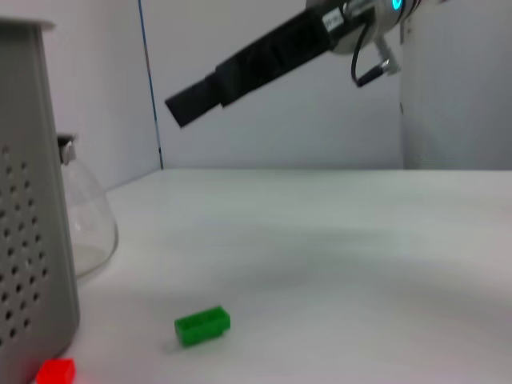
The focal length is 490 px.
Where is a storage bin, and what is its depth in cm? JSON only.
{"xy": [32, 207], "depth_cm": 26.2}
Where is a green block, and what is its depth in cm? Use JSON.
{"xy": [202, 326], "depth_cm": 29.5}
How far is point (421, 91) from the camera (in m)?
0.700
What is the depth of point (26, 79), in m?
0.254
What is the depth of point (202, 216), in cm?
55.4
